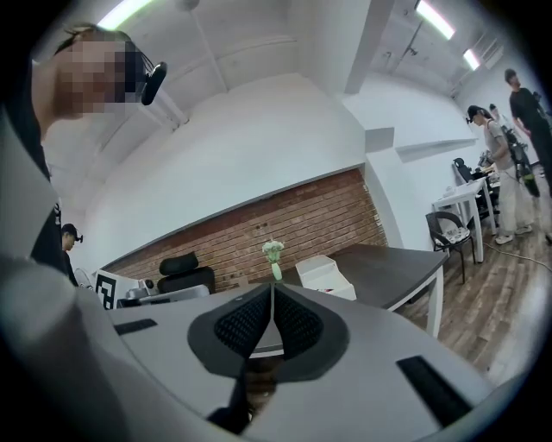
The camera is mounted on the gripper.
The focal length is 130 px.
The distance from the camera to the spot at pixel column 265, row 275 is 44.4 in.
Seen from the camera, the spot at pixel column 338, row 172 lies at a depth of 42.7 in.
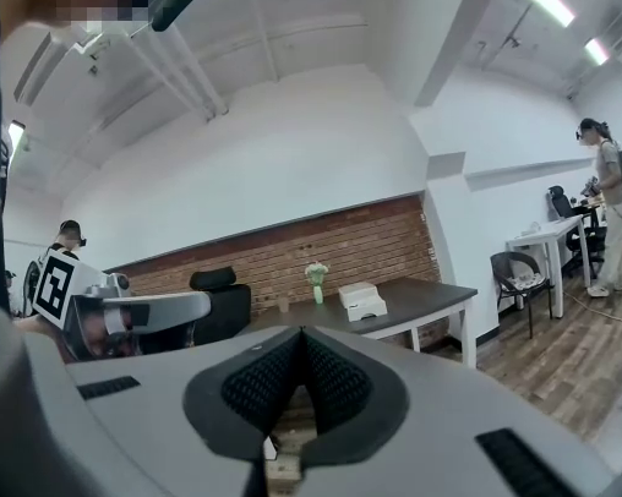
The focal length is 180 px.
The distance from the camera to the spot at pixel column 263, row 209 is 58.6 in.
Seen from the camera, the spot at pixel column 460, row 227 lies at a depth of 51.3 in.
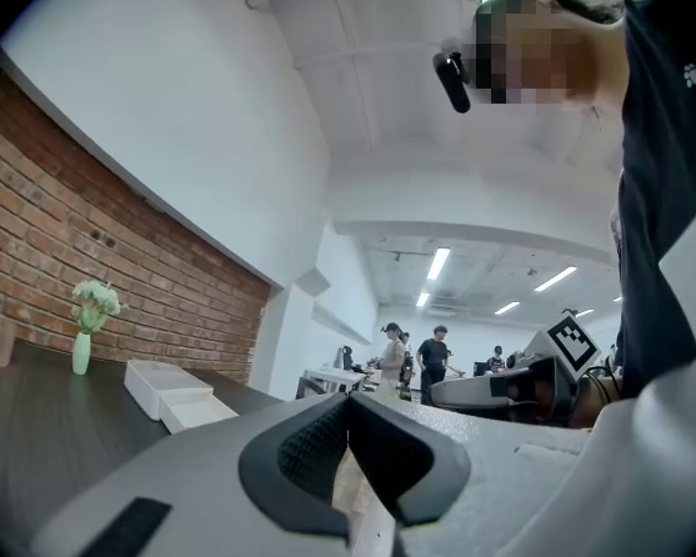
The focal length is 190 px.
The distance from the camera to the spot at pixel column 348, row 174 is 77.1 in.
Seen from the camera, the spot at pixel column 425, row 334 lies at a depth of 207.4 in.
